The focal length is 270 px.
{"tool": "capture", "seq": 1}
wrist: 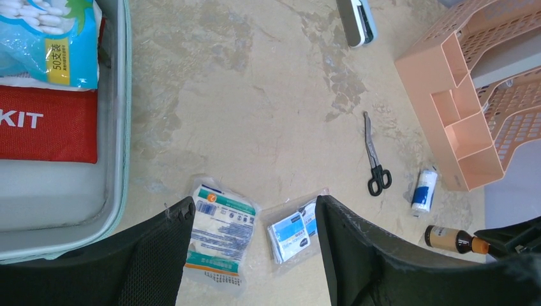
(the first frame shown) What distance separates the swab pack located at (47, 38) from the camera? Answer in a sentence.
The swab pack located at (47, 38) is at a depth of 195 mm.
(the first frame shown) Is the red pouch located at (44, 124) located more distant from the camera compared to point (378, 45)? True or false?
False
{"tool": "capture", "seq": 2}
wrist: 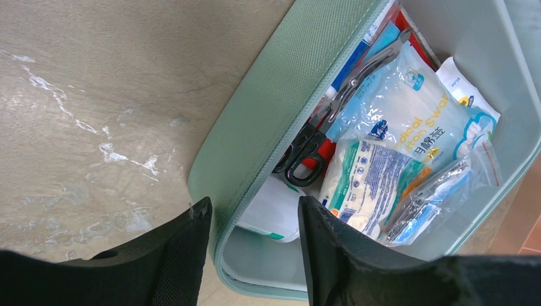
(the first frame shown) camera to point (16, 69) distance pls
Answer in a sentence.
Looking through the camera, point (16, 69) is about 192 mm away.
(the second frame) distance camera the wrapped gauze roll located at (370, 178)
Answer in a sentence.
In camera coordinates, the wrapped gauze roll located at (370, 178) has a depth of 223 mm.
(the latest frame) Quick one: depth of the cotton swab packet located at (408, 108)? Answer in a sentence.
Seen from the camera, the cotton swab packet located at (408, 108) lies at a depth of 218 mm.
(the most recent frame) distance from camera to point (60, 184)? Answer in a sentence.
Measured from the camera, point (60, 184) is 175 mm away.
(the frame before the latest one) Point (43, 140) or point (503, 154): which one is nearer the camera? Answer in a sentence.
When point (43, 140) and point (503, 154) are compared by distance to the camera, the closer is point (43, 140).
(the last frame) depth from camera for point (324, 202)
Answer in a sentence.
Relative to the camera, point (324, 202) sits at a depth of 218 mm.
